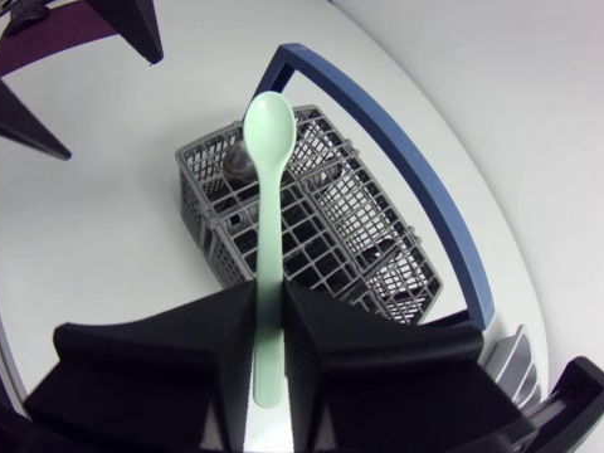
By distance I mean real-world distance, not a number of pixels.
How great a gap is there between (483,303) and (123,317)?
29.8cm

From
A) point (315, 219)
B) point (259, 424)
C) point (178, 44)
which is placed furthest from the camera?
point (178, 44)

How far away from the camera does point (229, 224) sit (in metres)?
0.196

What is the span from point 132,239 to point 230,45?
15.20 inches

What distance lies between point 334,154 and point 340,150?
1.3cm

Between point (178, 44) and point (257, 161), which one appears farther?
point (178, 44)

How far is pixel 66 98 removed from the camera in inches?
11.05

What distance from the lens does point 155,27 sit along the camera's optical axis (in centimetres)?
10.5

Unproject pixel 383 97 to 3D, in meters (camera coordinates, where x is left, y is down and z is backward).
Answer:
(-0.172, -0.261, -0.530)

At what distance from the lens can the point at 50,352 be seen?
0.185 metres

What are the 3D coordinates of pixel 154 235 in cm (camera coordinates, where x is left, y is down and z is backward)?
(15.7, 1.2, -27.7)

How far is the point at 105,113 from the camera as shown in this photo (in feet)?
0.982

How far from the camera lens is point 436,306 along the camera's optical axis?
38.4 cm

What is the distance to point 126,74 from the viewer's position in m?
0.333

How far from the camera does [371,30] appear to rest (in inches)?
25.30

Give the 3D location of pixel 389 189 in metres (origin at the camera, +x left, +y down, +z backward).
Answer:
(-0.137, -0.056, -0.429)

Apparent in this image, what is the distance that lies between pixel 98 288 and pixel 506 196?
30.58 inches

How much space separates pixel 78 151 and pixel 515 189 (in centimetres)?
81.9

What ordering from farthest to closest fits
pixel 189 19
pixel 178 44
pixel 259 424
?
pixel 189 19 > pixel 178 44 > pixel 259 424

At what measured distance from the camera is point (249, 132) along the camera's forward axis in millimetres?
117

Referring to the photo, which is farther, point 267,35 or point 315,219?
point 267,35

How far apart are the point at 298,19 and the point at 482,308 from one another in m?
0.694

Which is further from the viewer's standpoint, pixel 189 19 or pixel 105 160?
pixel 189 19
